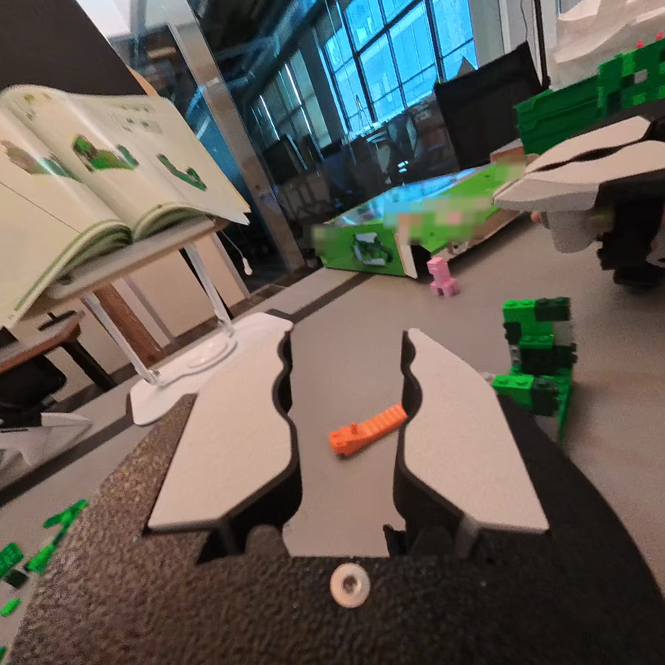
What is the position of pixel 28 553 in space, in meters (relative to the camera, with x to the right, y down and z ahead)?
(-0.242, 0.179, 0.265)

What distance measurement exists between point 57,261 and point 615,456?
410 millimetres

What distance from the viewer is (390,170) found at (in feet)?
12.748

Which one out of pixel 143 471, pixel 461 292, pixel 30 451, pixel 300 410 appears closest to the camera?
pixel 143 471

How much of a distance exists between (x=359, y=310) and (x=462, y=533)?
36.8 cm

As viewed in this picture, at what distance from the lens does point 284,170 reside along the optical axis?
4.392 meters

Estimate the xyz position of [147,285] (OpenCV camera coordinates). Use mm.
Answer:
(-1850, -458, 3488)

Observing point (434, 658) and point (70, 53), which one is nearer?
point (434, 658)

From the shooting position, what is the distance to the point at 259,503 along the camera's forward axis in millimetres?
64

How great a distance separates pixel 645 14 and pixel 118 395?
2.663 feet

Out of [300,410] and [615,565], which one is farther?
[300,410]

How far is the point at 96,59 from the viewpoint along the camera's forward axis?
1.449 feet

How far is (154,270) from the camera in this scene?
11.478 ft

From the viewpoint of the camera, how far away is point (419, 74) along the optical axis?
4.289 metres

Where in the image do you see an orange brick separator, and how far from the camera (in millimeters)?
(364, 429), 223 millimeters

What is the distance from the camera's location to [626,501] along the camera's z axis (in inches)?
5.12

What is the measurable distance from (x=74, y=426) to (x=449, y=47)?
5.077 m

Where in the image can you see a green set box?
[404, 225]

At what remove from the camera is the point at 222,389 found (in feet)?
0.309
